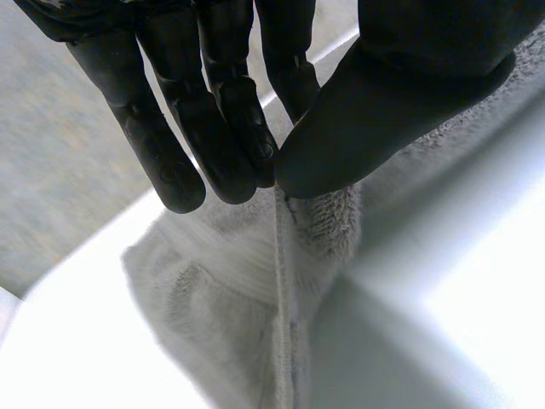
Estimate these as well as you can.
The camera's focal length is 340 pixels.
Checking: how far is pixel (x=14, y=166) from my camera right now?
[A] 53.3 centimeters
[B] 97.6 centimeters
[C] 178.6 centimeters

[A]

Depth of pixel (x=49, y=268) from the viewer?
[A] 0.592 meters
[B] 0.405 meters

[A]

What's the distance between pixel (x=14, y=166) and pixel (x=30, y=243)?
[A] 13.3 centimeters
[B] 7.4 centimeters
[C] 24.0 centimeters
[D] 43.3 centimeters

[A]

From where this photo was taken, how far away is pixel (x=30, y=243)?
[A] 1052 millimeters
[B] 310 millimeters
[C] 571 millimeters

[C]

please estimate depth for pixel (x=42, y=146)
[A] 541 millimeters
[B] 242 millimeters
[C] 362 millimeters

[A]

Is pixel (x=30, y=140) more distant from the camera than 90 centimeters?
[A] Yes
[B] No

[B]

